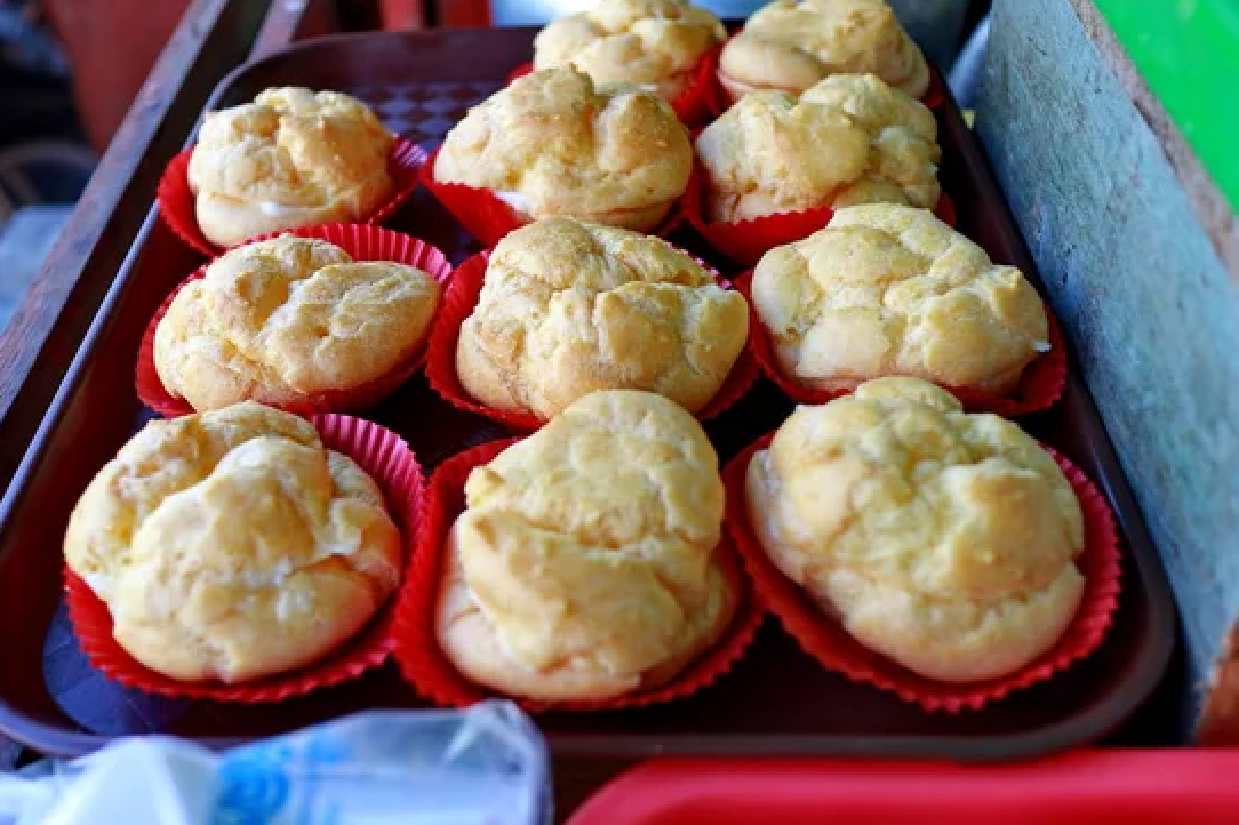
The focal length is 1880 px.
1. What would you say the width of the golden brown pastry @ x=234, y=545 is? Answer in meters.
0.078 m
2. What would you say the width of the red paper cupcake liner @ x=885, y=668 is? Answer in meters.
0.083 m
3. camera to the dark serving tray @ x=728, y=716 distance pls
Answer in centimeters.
43.8 cm
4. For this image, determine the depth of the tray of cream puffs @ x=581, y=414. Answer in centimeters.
45.3 cm
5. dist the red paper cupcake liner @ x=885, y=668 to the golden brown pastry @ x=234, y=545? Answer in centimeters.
15.3 cm
